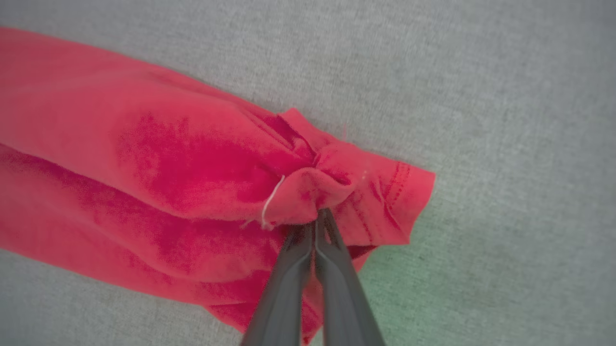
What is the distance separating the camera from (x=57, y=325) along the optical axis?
137mm

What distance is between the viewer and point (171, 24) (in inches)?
5.42

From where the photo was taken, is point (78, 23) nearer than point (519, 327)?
No

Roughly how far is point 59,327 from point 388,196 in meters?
0.211

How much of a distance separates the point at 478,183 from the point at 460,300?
0.056 metres

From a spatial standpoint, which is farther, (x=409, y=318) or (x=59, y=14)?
(x=59, y=14)

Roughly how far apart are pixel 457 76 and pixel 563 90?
0.187ft

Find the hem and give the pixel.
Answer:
(332, 183)

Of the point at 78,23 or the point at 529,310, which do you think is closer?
the point at 529,310

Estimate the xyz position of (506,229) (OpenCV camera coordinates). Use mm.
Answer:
(94, 27, 111)

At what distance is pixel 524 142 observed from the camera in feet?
0.379

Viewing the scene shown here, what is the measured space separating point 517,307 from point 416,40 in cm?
14.2

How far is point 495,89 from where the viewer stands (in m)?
0.120

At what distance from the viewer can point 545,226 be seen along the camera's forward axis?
0.110 m

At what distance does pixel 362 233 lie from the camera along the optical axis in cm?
10.5

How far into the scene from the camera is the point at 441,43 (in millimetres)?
125

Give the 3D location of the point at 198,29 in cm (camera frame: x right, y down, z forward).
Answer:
(-6.4, -8.4, 13.6)

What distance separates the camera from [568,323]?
103 mm
